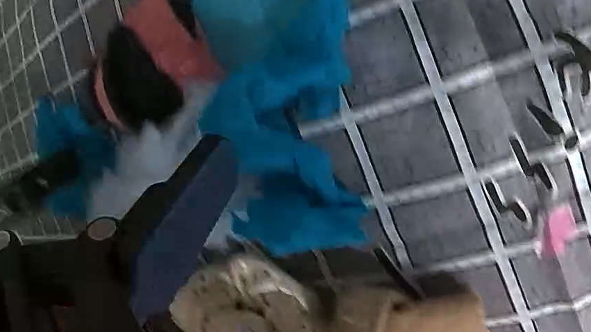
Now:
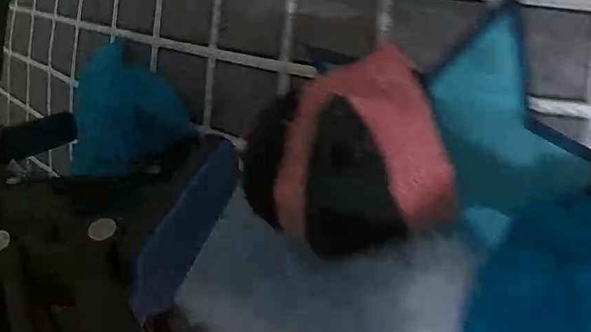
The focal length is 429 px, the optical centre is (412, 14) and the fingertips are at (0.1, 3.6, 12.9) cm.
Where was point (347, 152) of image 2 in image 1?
[125, 67]
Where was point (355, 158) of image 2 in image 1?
[132, 68]
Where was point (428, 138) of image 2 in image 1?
[181, 33]
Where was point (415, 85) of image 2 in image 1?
[170, 6]
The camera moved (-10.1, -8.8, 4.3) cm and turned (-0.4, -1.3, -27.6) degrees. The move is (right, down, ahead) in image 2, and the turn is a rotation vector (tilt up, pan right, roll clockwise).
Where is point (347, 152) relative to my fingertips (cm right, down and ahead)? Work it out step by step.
Match in image 1: (125, 67)
Lens distortion: too large to triangulate
Depth ≈ 12.2 cm
Right of the camera ≈ -2.0 cm
Down from the camera ≈ 4.1 cm
From the fingertips = (right, down, depth) − fingertips = (-2.0, 4.1, 12.2) − (0.1, 3.6, 12.9) = (-2.1, 0.5, -0.7) cm
Between the fingers? maybe
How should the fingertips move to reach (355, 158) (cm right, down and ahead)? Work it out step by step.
Match in image 1: (132, 68)
Lens distortion: too large to triangulate
Depth ≈ 12.3 cm
Right of the camera ≈ -1.7 cm
Down from the camera ≈ 4.3 cm
From the fingertips = (right, down, depth) − fingertips = (-1.7, 4.3, 12.3) − (0.1, 3.6, 12.9) = (-1.8, 0.7, -0.6) cm
Between the fingers? yes
